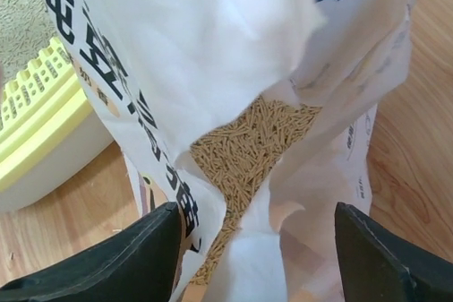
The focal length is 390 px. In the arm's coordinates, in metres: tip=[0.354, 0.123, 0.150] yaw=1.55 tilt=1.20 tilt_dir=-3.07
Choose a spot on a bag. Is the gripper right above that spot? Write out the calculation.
Bag: at (186, 30)
Where the gripper would land: (298, 250)
Error right in the image ≈ 0.010 m, after correcting for the viewing angle (in raw pixels, the point is left of the landing spot)
Error up in the image ≈ 0.027 m
Image right, in the arm's axes = (cos(yaw), sin(yaw)) = (cos(1.55), sin(1.55)) = (0.021, 1.000)
Image up, in the arm's axes = (-sin(yaw), cos(yaw)) = (-1.000, 0.021)
Move = error right * image right + error up * image up = 0.010 * (0.021, 1.000) + 0.027 * (-1.000, 0.021) = (-0.027, 0.011) m
Goal = tip + move = (0.354, 0.123) + (-0.027, 0.011) = (0.327, 0.134) m
Distance to move = sqrt((-0.027)^2 + 0.011^2) = 0.029 m
Lined up (within 0.02 m)? 0.029 >= 0.02, so no
